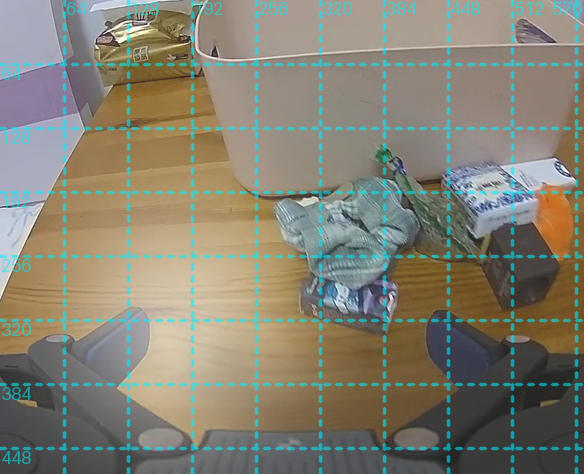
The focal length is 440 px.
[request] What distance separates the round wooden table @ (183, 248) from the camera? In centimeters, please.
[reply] 29.2
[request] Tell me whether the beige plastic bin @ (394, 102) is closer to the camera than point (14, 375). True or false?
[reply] False
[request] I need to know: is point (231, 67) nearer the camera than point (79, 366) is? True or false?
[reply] False
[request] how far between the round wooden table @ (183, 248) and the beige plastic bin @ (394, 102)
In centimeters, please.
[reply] 16.7
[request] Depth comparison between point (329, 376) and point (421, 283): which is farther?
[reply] point (421, 283)
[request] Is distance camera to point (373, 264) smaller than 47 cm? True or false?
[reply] True
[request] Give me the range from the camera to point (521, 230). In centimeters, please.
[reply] 23.4
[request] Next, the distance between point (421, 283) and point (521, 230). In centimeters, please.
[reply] 6.9
